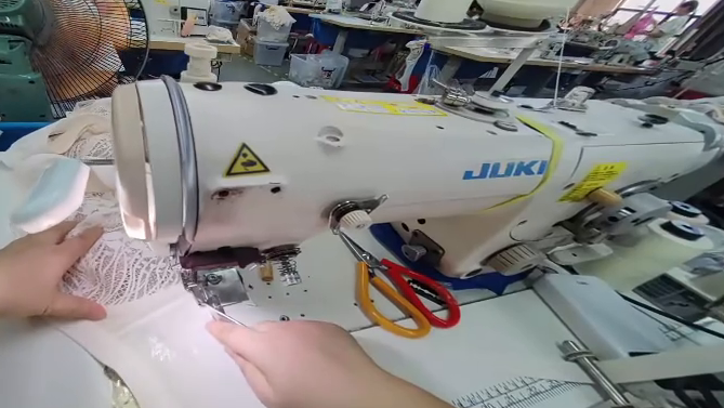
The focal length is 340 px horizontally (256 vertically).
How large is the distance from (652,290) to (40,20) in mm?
1069

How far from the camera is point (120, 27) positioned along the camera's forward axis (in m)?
0.57

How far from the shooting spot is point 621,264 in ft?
1.61

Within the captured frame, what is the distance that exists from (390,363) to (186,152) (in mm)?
295

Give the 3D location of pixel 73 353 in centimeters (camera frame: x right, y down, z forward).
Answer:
(-20.9, 15.0, 20.7)

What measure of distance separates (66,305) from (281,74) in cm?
401.4

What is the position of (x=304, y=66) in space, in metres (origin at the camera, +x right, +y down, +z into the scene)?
(-0.546, -1.749, 3.248)

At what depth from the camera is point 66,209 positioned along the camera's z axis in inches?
4.37

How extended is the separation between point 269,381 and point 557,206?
0.28 m

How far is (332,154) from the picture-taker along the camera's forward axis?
17.2 cm

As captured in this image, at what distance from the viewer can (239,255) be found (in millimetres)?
203

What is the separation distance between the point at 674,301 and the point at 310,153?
1.943 ft

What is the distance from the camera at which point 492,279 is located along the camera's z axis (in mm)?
444

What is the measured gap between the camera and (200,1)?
1225 millimetres

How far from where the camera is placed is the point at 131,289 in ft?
0.85

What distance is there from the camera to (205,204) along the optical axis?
14.1cm

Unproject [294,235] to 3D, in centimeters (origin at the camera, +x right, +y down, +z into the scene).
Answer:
(-4.7, 2.9, 23.4)

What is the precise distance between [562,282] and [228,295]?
1.189ft
